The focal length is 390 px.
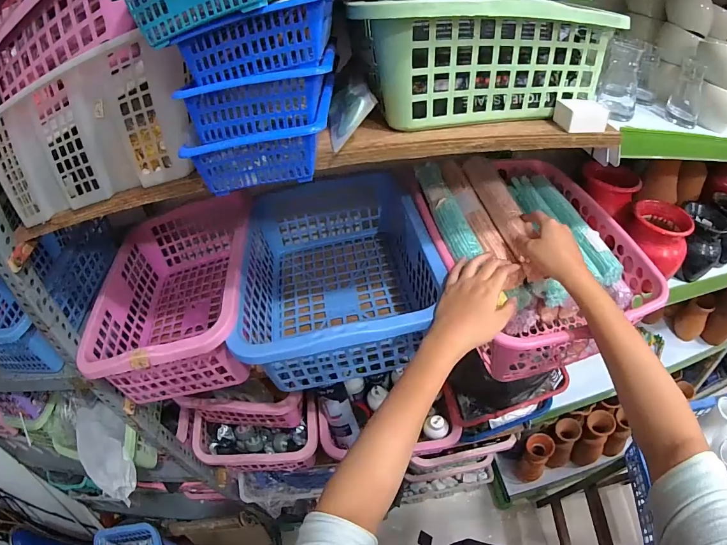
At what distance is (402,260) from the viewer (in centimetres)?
74.0

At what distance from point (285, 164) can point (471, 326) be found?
0.266 metres

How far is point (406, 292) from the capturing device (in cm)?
69.1

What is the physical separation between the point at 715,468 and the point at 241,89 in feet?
1.841

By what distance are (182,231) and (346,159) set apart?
571mm

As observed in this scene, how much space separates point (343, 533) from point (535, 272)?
39.3cm

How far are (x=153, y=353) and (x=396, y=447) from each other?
0.340 m

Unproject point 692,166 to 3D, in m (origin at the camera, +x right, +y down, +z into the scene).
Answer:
(0.702, -0.242, 0.610)

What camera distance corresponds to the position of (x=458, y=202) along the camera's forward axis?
61.5 cm

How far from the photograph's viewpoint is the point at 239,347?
0.492 m

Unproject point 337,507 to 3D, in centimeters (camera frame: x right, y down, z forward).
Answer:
(-4.1, 24.5, 36.3)

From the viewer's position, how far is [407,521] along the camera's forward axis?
4.086ft

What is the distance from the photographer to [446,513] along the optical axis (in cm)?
120.7

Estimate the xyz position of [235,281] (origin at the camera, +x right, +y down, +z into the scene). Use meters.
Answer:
(-0.190, 0.012, 0.556)

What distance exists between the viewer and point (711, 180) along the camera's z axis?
621 mm

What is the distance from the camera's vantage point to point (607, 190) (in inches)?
25.11

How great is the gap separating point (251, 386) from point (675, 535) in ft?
2.403

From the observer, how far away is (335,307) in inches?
27.40
